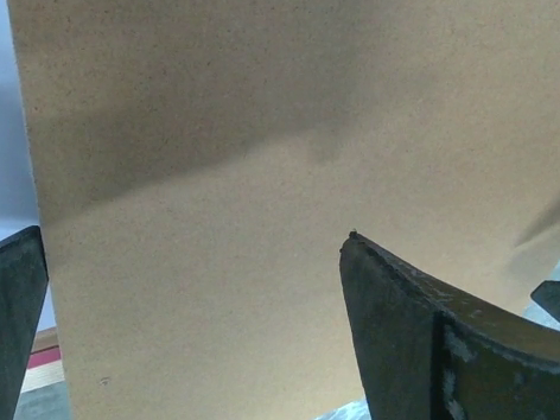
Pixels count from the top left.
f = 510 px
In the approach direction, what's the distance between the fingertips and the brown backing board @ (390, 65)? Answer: approx. 4.8 centimetres
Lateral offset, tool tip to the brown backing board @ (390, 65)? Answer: right by 6.0 centimetres
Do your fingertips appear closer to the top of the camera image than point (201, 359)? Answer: yes
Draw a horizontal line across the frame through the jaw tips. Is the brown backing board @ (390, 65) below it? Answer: no
